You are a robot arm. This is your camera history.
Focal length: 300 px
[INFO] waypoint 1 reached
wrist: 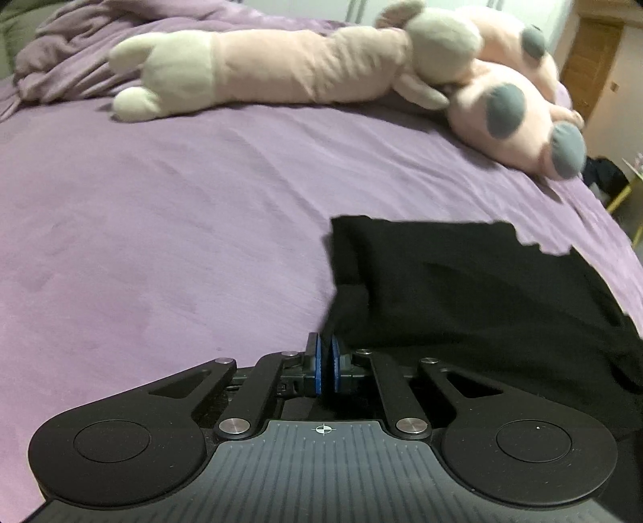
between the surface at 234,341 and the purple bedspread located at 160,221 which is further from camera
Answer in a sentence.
Given the surface at 234,341 and the purple bedspread located at 160,221, the farther one from the lens is the purple bedspread located at 160,221.
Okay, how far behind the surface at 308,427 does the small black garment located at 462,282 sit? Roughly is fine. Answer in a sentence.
Measured from the camera, the small black garment located at 462,282 sits behind the surface at 308,427 by 14 centimetres.
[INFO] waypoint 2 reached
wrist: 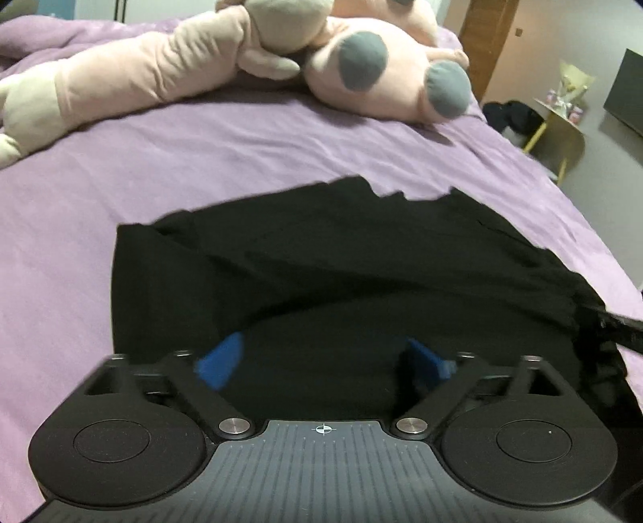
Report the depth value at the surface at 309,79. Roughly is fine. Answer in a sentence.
In camera coordinates, the surface at 309,79 has a depth of 44 centimetres.
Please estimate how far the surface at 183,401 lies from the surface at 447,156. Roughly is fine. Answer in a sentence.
The vector from the surface at 183,401 to the surface at 447,156 has a length of 48 centimetres.
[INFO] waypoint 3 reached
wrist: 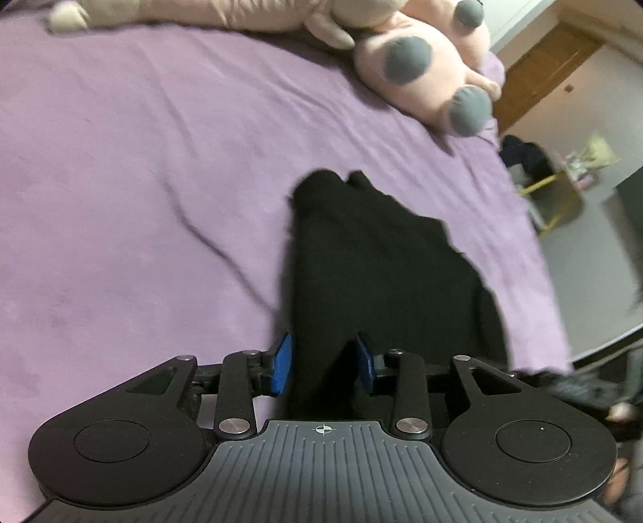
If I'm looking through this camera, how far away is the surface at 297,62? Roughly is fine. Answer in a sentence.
The camera is separated from the surface at 297,62 by 42 centimetres.
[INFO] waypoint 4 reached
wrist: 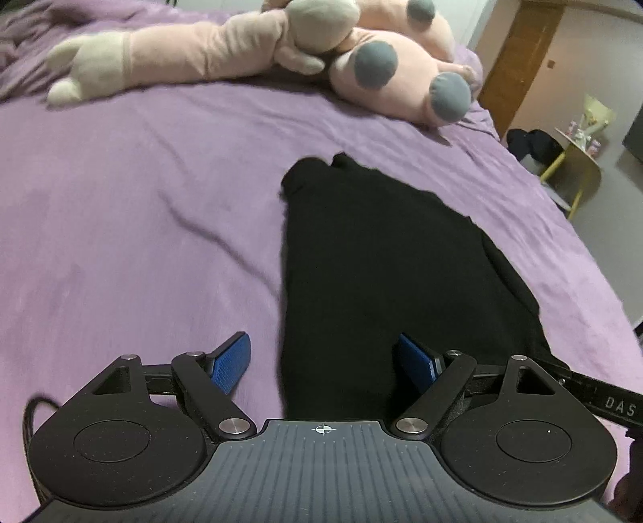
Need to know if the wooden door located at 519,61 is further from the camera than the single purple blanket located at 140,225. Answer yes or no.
yes
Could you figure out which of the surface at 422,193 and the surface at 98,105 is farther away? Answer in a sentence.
Of the surface at 422,193 and the surface at 98,105, the more distant from the viewpoint is the surface at 98,105.
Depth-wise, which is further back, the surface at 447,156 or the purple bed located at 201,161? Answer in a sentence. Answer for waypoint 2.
Comparing the surface at 447,156 with the purple bed located at 201,161, the object at greater depth is the surface at 447,156.
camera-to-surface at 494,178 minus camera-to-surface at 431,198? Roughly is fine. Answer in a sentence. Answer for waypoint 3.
With the surface at 431,198 set to zero depth, the surface at 494,178 sits at 25 centimetres.
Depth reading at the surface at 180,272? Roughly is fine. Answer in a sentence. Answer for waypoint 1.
From the look of it, the surface at 180,272 is 18 centimetres from the camera.
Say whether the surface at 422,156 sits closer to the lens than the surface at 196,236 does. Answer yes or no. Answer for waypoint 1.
no
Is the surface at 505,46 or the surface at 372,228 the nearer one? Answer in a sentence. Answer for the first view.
Comparing how far the surface at 505,46 and the surface at 372,228 are from the camera, the nearer is the surface at 372,228.
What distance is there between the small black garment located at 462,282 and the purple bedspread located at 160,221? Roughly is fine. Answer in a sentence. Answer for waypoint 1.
The small black garment located at 462,282 and the purple bedspread located at 160,221 are 23 centimetres apart.
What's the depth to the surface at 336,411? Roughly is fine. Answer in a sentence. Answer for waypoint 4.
The estimated depth of the surface at 336,411 from the camera is 12 centimetres.
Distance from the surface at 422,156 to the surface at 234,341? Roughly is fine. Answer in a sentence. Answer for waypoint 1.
The distance from the surface at 234,341 to the surface at 422,156 is 36 centimetres.
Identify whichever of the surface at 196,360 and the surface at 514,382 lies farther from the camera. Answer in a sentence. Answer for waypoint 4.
Of the two, the surface at 196,360 and the surface at 514,382, the farther is the surface at 196,360.
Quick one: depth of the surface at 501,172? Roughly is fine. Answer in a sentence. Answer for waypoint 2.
From the look of it, the surface at 501,172 is 44 centimetres from the camera.
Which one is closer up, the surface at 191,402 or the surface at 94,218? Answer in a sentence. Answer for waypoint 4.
Comparing how far the surface at 191,402 and the surface at 94,218 are from the camera, the nearer is the surface at 191,402.
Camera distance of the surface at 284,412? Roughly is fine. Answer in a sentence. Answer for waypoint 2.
The depth of the surface at 284,412 is 13 centimetres.
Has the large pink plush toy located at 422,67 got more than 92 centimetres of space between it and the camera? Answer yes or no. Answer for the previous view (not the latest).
no
